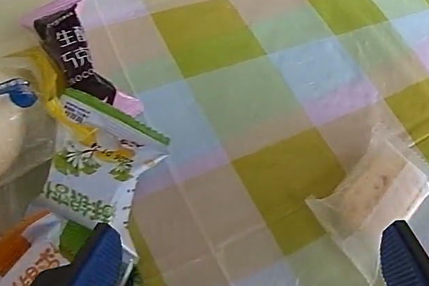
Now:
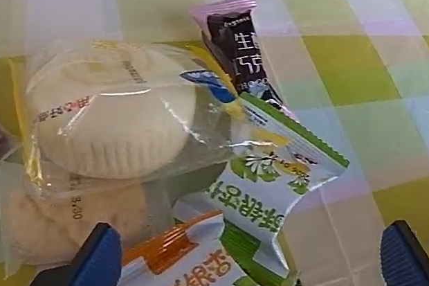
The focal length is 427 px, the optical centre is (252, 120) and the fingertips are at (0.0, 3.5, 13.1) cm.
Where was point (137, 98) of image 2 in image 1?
out of view
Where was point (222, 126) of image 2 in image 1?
[49, 127]
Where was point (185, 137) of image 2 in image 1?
[9, 145]
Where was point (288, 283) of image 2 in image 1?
[128, 272]
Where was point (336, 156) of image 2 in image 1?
[156, 136]
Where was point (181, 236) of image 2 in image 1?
[18, 240]
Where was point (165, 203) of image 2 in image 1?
[11, 210]
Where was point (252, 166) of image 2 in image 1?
[73, 161]
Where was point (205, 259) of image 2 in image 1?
[37, 259]
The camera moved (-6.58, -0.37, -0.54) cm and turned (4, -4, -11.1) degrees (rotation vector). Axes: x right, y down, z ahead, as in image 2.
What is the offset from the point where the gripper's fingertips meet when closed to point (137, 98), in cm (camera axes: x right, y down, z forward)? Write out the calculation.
Match in image 1: out of view, so can't triangulate
Estimated depth ≈ 14.7 cm
Right of the camera = (x − centre x) × depth / focal length = (137 − 252) × 14.7 / 427 = -4.0 cm
Down from the camera = (y − centre y) × depth / focal length = (98 − 120) × 14.7 / 427 = -0.8 cm
From the fingertips = (right, down, depth) − fingertips = (-4.0, -0.8, 14.7) − (0.0, 3.5, 13.1) = (-4.0, -4.3, 1.6) cm
Would closing now pinch that exact spot? no
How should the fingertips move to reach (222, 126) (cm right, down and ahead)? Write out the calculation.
Match in image 1: (49, 127)
Lens distortion: too large to triangulate
Estimated depth ≈ 18.2 cm
Right of the camera = (x − centre x) × depth / focal length = (222 − 252) × 18.2 / 427 = -1.3 cm
Down from the camera = (y − centre y) × depth / focal length = (126 − 120) × 18.2 / 427 = 0.3 cm
From the fingertips = (right, down, depth) − fingertips = (-1.3, 0.3, 18.2) − (0.0, 3.5, 13.1) = (-1.3, -3.2, 5.1) cm
Would closing now pinch that exact spot? no
